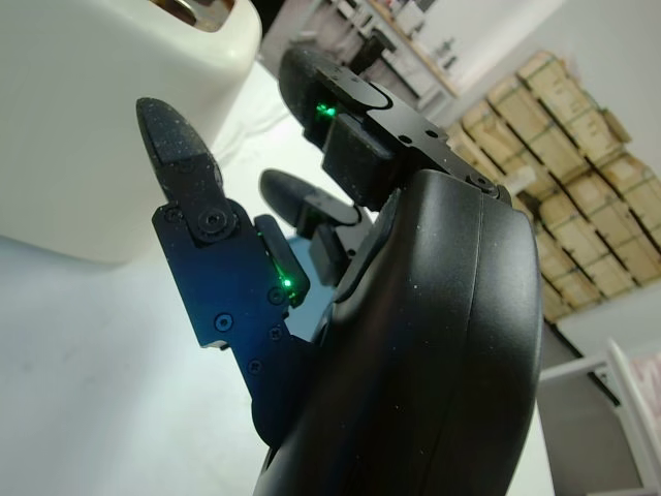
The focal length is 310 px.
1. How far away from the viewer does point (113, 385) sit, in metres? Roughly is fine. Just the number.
0.16
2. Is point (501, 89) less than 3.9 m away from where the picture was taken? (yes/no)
Yes.
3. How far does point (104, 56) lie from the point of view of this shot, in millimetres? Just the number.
107
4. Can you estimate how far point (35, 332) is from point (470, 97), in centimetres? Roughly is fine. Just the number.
246
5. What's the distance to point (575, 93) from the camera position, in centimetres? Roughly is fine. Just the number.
174
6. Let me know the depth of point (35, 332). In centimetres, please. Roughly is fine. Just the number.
16
